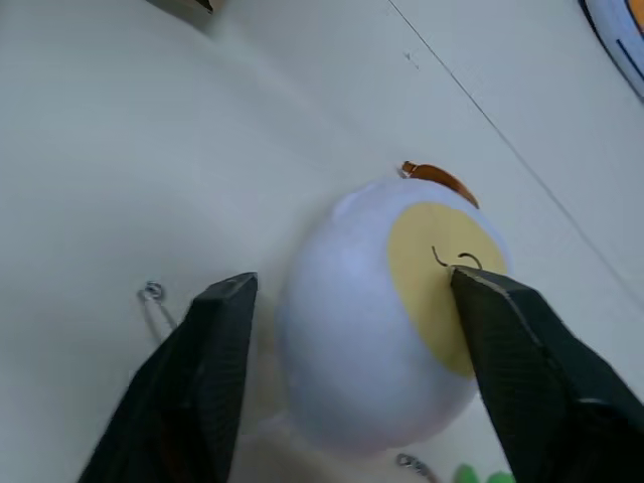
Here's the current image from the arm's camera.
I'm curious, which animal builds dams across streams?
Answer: The beaver
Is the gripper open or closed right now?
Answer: It's open
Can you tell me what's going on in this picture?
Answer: A rounded white object with a yellow face patch sits on a pale surface between two black gripper fingers, with a few other items partly visible around it.
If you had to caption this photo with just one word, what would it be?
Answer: Reaching
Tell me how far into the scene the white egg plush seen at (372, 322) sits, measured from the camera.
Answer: around 9 cm
